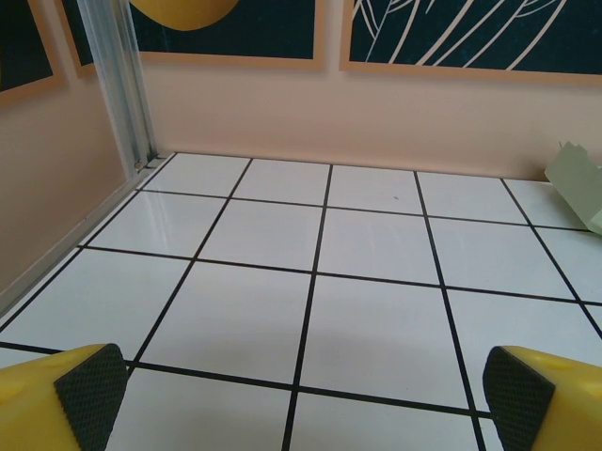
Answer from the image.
In three-dimensional space, how far apart are pixel [515, 336] and pixel [94, 434]? -> 25.3 cm
In three-dimensional space, how far apart are pixel [260, 318] and pixel [20, 334]? -> 15.7 cm
In three-dimensional space, how far apart are pixel [451, 67] and pixel [486, 156]? -> 12.1 cm
Report the depth value at pixel [20, 334]. -> 24.1 cm
Along the viewing direction, how far away is pixel [293, 23]? -> 41.3 cm
Roughly how much farther back than pixel [94, 434] is pixel [260, 318]? -> 17.4 cm
How far from the camera would you say pixel [515, 336] is? -> 24.7 cm
I'd like the distance from the camera to pixel [451, 67]. -> 41.3 cm
